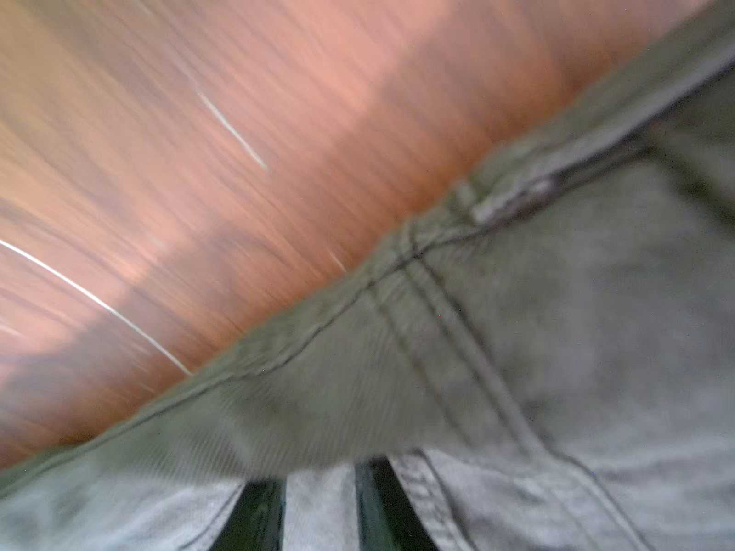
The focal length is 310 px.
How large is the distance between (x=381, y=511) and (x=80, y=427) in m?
0.125

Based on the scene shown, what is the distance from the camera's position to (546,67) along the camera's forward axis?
7.8 centimetres

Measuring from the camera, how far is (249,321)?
9.8cm

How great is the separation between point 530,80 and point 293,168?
6.1cm

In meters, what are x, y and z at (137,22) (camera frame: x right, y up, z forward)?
(-0.055, 0.058, 0.066)

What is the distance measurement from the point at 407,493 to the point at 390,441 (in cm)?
1.7

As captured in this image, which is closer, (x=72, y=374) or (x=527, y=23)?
(x=527, y=23)

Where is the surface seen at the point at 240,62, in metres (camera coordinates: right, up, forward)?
(-0.031, 0.049, 0.071)

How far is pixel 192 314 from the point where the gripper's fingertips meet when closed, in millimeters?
57

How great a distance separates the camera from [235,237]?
3.43 inches

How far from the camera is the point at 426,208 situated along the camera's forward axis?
0.291 ft

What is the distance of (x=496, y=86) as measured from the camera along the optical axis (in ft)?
0.258

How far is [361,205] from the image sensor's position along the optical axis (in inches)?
3.41

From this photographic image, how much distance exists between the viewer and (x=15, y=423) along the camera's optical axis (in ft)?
0.353

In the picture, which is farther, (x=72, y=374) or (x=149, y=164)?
(x=72, y=374)

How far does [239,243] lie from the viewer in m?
0.088

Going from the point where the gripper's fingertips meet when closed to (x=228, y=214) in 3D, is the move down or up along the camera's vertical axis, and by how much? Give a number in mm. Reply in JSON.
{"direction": "up", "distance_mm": 65}

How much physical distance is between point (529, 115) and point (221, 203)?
83mm

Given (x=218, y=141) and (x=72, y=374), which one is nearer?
(x=218, y=141)

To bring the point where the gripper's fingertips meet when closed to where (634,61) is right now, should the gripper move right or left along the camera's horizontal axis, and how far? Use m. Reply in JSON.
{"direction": "right", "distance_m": 0.075}

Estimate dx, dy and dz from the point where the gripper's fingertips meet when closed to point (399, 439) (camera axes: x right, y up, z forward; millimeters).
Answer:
(24, 2, 3)

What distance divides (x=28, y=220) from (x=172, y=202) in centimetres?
4.8

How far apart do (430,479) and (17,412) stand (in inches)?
6.38

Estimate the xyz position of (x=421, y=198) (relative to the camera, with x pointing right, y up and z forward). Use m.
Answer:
(0.014, 0.020, 0.087)

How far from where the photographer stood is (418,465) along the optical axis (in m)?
0.110
